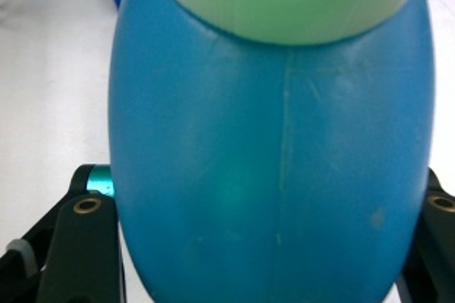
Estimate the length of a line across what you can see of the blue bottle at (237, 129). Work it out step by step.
Real span ≈ 6.3 cm
Edge pixels: (110, 129), (431, 129)
Span in the image = 431 - 110 = 321 px
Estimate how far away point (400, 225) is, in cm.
6.1
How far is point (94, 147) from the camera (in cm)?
28.3
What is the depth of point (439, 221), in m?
0.067
